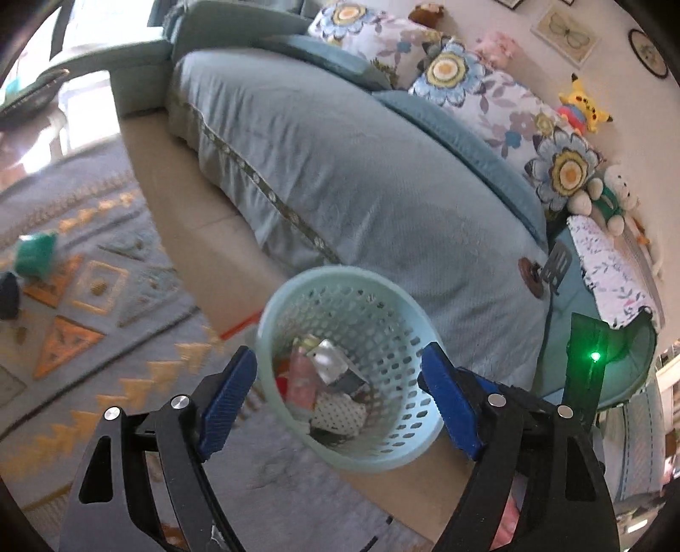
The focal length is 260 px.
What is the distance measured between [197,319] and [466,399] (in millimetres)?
180

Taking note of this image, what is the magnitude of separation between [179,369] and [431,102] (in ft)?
3.01

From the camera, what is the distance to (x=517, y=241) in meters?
0.48

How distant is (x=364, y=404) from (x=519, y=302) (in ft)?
1.08

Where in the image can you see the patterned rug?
(85,319)

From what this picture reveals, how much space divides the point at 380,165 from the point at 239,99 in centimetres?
42.7

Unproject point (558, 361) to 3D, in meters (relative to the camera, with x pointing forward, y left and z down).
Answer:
(0.359, -0.424, 0.157)

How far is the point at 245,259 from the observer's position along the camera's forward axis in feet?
2.23

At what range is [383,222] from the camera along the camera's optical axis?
447 millimetres

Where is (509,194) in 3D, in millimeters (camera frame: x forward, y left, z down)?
(580, -462, -236)

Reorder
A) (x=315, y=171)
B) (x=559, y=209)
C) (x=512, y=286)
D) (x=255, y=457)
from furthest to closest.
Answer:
(x=559, y=209) → (x=315, y=171) → (x=512, y=286) → (x=255, y=457)

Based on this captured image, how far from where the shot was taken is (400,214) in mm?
424

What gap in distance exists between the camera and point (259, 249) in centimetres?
70.9

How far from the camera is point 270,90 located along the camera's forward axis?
47.9cm

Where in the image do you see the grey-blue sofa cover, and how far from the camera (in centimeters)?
(361, 178), 43.5 centimeters

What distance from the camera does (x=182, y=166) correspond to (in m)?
0.76

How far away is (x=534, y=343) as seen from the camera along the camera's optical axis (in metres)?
0.37

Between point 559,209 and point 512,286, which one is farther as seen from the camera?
point 559,209

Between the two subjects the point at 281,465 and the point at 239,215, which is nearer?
the point at 281,465
